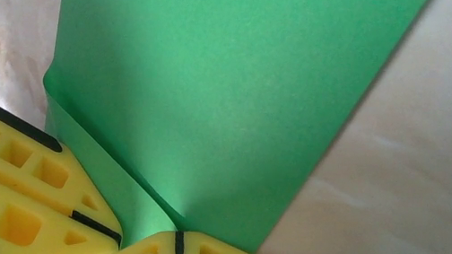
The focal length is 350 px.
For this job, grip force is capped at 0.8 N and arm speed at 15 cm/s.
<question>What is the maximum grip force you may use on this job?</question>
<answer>0.8 N</answer>
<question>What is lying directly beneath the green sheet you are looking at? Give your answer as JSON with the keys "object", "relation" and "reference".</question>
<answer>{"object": "green sheet", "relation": "on", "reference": "pale surface"}</answer>
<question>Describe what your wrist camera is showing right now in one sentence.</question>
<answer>A green sheet with a folded edge lies on a pale surface, with yellow and black gripper fingers at the lower left.</answer>
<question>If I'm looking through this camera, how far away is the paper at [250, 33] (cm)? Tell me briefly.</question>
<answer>I'd estimate 7.1 centimeters.</answer>
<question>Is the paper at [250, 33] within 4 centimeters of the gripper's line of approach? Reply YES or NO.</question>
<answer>NO.</answer>
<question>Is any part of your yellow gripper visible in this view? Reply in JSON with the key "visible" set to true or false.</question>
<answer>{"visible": true}</answer>
